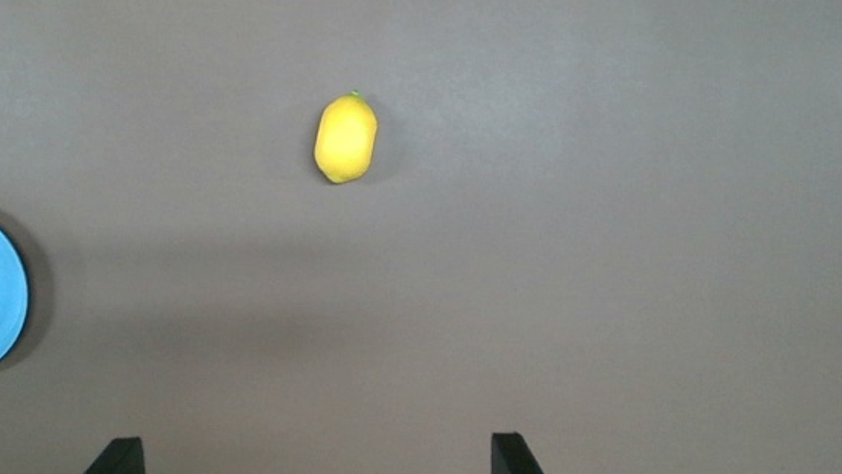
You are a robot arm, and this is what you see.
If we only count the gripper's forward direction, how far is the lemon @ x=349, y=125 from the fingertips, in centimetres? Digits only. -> 41.6
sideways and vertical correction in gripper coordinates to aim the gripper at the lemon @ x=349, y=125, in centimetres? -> 0.6 to the right, 11.0 up
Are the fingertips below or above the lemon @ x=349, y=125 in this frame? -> below
